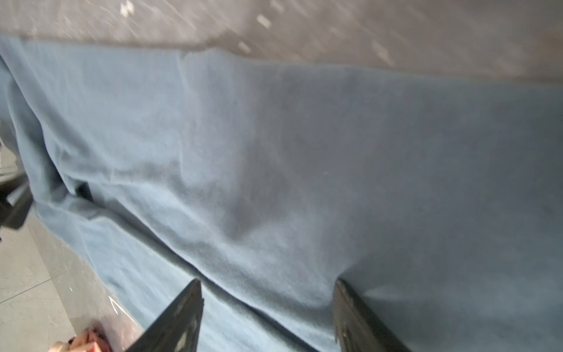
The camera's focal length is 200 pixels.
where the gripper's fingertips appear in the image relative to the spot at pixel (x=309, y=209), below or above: below
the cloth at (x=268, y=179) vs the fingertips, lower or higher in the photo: higher
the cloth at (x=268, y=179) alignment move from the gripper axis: right by 0.1 centimeters and up by 4.2 centimeters
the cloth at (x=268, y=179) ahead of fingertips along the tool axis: 2.6 centimeters
